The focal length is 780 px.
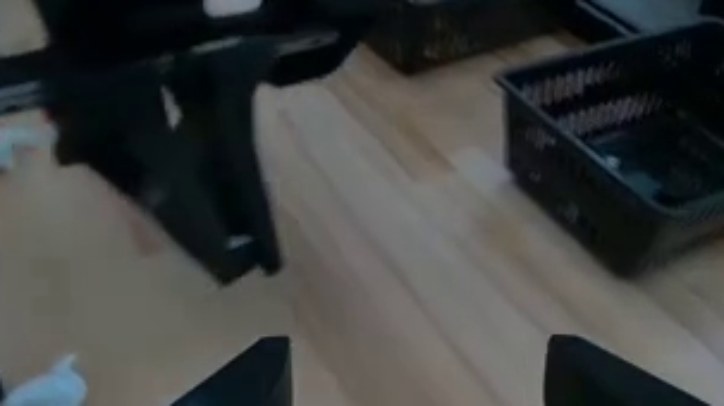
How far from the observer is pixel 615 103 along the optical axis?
416 millimetres

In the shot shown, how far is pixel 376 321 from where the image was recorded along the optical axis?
1.025ft

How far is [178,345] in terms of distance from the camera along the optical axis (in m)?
0.294

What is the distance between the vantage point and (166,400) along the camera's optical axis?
275 millimetres

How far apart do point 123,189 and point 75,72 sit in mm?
47

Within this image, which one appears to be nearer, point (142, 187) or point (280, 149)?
point (142, 187)

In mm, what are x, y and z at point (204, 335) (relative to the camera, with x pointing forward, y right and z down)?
(299, -61, 51)

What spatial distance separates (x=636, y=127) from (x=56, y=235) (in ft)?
0.997

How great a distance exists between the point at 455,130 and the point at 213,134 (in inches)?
7.03

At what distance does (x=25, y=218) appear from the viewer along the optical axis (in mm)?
337

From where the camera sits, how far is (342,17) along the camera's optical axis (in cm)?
30.3

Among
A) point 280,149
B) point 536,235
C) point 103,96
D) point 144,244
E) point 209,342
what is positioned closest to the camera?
point 103,96

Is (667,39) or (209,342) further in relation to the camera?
(667,39)

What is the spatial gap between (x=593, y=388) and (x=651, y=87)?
0.371 m

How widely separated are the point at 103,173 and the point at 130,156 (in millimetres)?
24

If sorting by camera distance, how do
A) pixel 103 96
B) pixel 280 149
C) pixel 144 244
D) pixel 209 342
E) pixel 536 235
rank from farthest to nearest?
pixel 280 149, pixel 536 235, pixel 144 244, pixel 209 342, pixel 103 96

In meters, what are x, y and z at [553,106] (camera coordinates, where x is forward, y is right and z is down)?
(0.391, 0.095, -0.048)

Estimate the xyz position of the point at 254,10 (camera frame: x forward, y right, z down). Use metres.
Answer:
(0.293, -0.040, -0.072)

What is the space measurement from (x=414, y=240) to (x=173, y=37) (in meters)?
0.142

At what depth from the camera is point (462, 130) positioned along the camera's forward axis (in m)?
0.421

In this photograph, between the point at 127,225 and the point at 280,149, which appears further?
the point at 280,149

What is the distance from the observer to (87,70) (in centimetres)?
24.6

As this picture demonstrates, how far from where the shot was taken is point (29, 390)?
26.5 cm
